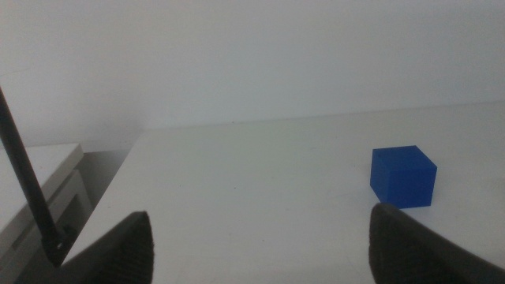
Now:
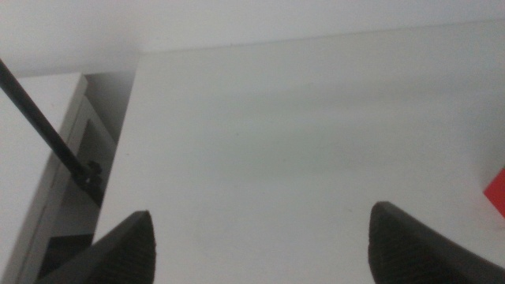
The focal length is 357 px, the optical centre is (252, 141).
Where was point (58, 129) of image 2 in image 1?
[42, 185]
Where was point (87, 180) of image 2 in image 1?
[59, 245]
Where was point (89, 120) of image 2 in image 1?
[76, 195]
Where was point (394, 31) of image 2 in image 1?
[393, 111]
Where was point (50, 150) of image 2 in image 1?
[25, 203]
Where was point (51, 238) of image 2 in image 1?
out of view
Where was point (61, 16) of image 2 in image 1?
[72, 89]
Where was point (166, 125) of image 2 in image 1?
[157, 182]
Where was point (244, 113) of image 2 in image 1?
[241, 171]
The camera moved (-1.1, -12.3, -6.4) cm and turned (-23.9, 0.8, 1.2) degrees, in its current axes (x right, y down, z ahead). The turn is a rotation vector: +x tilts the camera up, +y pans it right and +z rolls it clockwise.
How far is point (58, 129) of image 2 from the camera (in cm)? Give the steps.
Match in image 1: (42, 185)
Lens distortion: small
Corrected for the turn = (42, 185) rotated by (23.9, -0.8, -1.2) degrees = (27, 37)
Shift in y = 37 − 129 = -92 px
Pixels from centre = 37 − 141 = -104 px
Depth = (focal length × move down − pixels from centre × move ahead) ÷ shift = (357 × (-12.3) − (-104) × (-6.4)) ÷ (-92) = (-4391.1 − 665.6) ÷ (-92) = -5056.7 ÷ (-92) = 55.0 cm
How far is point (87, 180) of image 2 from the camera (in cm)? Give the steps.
Match in image 1: (59, 245)
Lens distortion: small
Corrected for the turn = (59, 245) rotated by (23.9, -0.8, -1.2) degrees = (60, 97)
Shift in y = 97 − 180 = -83 px
Pixels from centre = 97 − 141 = -44 px
Depth = (focal length × move down − pixels from centre × move ahead) ÷ shift = (357 × (-12.3) − (-44) × (-6.4)) ÷ (-83) = (-4391.1 − 281.6) ÷ (-83) = -4672.7 ÷ (-83) = 56.3 cm
